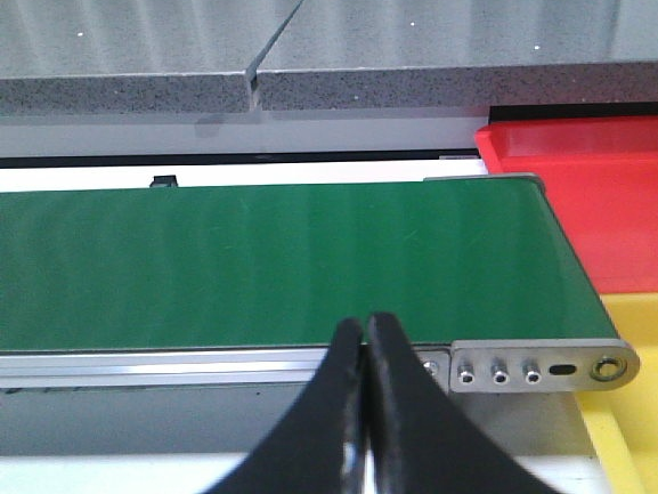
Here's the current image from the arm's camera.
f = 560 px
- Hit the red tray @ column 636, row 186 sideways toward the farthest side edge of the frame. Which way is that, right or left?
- left
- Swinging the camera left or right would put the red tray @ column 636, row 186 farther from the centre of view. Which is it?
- left
